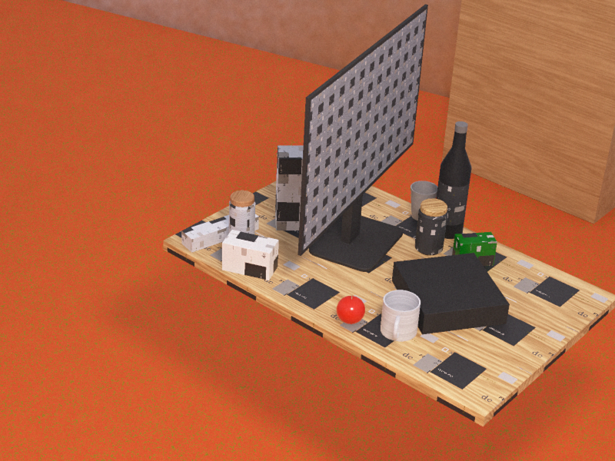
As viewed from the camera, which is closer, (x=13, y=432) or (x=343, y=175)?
(x=343, y=175)

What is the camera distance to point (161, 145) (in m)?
5.088

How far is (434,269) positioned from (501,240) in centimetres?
197.3

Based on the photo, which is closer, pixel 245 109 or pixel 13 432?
pixel 13 432

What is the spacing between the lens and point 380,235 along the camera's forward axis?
283.6 centimetres

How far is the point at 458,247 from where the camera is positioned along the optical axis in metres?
2.727

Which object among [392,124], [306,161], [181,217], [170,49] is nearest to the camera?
[306,161]

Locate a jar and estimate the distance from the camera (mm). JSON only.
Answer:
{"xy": [242, 212], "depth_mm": 2702}

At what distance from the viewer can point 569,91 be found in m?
4.516

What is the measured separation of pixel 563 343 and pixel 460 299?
24.5cm

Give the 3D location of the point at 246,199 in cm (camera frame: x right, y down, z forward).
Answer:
(-14.4, -7.3, 270.2)

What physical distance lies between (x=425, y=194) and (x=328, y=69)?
9.908 ft

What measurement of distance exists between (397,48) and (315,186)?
43.2cm

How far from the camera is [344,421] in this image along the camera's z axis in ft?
11.822

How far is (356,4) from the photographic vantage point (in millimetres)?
5641

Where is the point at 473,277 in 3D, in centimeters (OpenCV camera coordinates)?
(37.8, 10.8, 261.6)

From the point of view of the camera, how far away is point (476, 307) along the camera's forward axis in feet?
8.260

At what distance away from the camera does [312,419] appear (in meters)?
3.606
